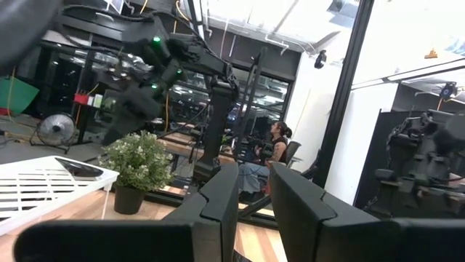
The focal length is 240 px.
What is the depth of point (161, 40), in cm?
42.3
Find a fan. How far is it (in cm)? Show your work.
Position in the image: (55, 130)
Opposite edges: (50, 145), (57, 114)
Apparent size = sqrt((57 - 50)^2 + (145 - 114)^2) = 32 px
Physical size ≈ 45.7 cm
Distance = focal length * physical size / apparent size = 240 * 45.7 / 32 = 342.8 cm
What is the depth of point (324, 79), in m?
4.04
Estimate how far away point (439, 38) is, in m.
2.50
